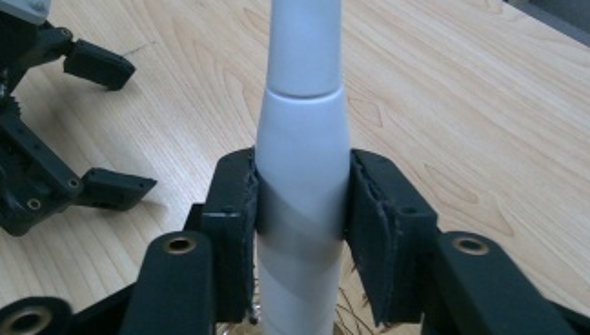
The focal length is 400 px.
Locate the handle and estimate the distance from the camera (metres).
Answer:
[301, 133], 0.081 metres

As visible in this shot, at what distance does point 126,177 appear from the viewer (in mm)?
205

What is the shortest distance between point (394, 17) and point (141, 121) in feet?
0.72

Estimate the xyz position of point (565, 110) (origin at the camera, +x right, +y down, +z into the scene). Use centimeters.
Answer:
(18.7, -4.0, 28.5)

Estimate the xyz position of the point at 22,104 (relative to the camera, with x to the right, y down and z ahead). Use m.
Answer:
(-0.189, -0.044, 0.261)

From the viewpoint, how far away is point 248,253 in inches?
3.01

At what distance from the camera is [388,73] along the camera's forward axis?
294 millimetres

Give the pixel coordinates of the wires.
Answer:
(354,321)

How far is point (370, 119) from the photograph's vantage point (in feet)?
0.89

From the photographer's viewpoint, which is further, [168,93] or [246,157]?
[168,93]

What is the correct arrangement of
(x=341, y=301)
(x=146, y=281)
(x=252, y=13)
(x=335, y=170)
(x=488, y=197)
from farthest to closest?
(x=252, y=13)
(x=488, y=197)
(x=341, y=301)
(x=335, y=170)
(x=146, y=281)

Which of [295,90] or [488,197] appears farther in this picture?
[488,197]

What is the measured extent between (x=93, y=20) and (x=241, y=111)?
0.525 feet

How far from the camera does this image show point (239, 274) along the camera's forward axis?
75 mm

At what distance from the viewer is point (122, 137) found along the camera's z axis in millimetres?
252

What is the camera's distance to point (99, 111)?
0.859ft

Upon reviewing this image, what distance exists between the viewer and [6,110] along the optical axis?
0.577ft

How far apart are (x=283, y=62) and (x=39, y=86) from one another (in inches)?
10.52

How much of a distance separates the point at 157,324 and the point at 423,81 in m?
0.28
